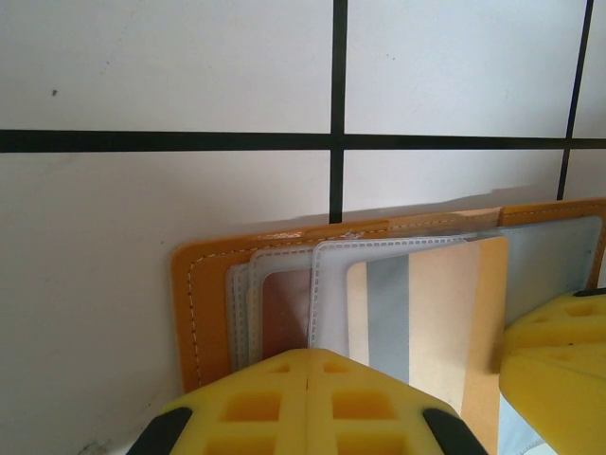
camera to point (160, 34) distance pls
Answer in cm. 7.2 cm
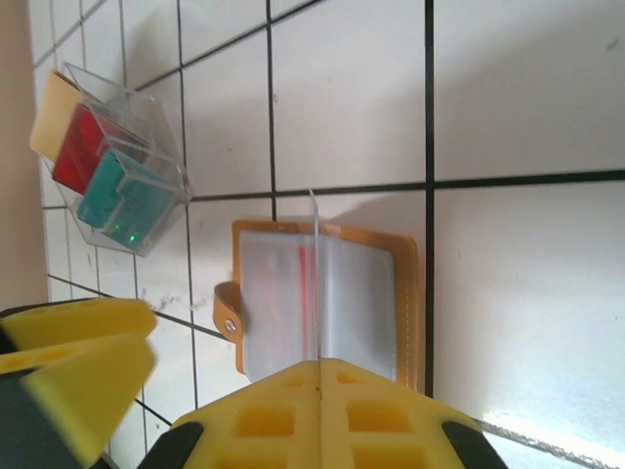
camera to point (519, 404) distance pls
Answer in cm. 14.8 cm
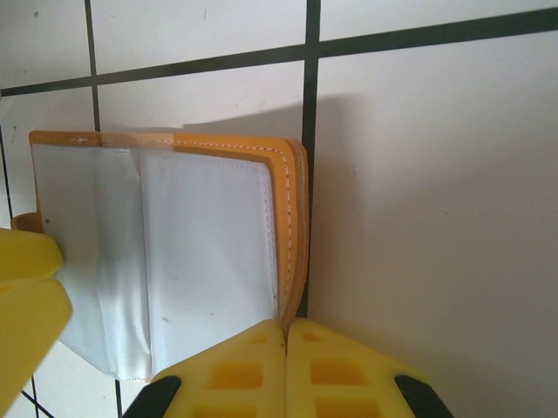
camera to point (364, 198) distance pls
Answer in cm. 8.6 cm
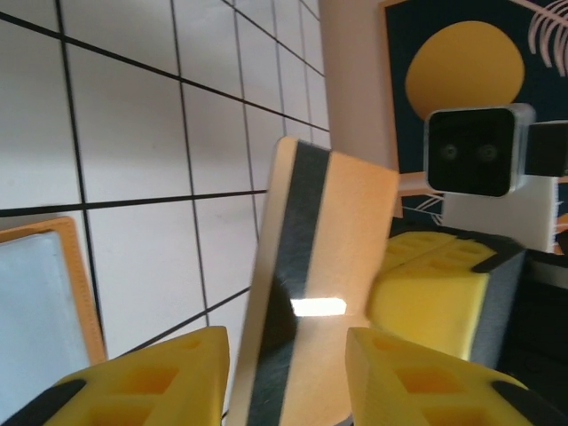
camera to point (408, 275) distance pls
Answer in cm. 11.4 cm
